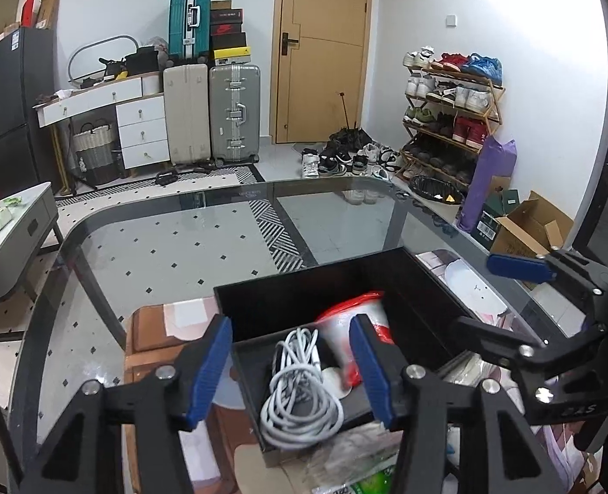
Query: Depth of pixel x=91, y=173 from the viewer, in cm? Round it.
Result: 147 cm
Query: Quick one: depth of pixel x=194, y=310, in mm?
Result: 251 mm
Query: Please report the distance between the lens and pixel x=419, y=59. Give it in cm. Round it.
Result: 131 cm
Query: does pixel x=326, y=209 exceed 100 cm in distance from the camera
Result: No
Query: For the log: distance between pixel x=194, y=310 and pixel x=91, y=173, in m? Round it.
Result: 2.00 m
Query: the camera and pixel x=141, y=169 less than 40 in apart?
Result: No
